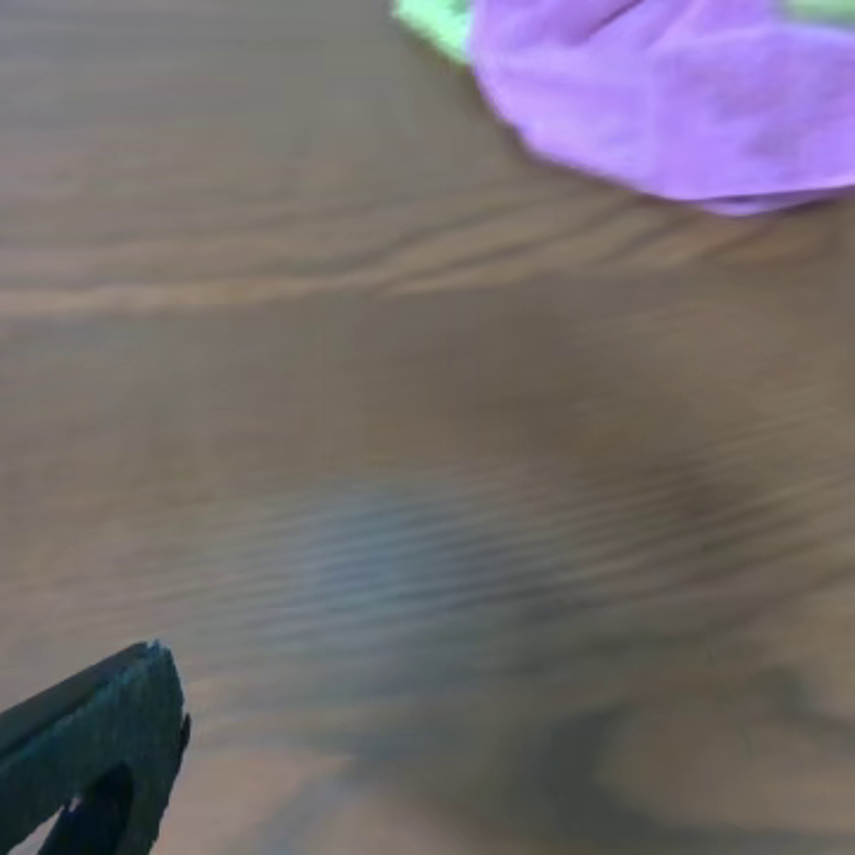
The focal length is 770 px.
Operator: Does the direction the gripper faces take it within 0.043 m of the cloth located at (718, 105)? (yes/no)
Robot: no
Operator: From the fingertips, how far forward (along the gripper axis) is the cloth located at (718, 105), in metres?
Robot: 0.31
